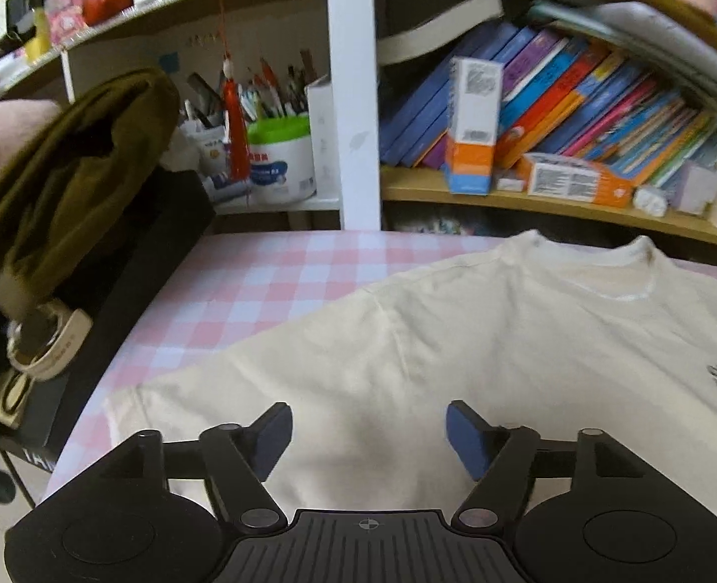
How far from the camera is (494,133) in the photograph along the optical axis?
12.96 inches

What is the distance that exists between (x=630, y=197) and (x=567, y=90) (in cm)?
16.8

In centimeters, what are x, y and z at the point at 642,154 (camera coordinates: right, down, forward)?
(38.1, -19.2, 36.6)

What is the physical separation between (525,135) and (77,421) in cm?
53.5

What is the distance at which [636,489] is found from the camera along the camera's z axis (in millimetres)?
52

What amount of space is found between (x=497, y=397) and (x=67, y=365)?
12.40 inches

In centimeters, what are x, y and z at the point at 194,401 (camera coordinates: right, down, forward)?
(-11.2, 7.3, 22.6)

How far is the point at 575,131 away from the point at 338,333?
0.38 meters

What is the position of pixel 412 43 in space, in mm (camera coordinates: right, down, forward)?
(51, -249, 308)

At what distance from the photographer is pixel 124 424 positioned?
209mm

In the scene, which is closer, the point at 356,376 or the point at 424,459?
the point at 424,459

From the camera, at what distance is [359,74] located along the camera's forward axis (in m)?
0.30

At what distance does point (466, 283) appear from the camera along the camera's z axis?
0.988 feet

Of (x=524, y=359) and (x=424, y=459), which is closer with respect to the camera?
(x=424, y=459)

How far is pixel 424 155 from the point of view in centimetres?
42.5

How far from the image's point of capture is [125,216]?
12.48 inches

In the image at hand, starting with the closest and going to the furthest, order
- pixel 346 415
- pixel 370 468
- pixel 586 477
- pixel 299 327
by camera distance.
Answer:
pixel 586 477 → pixel 370 468 → pixel 346 415 → pixel 299 327

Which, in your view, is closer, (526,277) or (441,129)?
(526,277)

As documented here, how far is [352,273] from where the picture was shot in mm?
335

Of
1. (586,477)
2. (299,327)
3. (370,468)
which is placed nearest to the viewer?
(586,477)

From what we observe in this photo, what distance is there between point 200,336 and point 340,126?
22.8 centimetres

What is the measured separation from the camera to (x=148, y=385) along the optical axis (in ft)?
0.78

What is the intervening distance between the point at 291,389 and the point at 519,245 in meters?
0.25
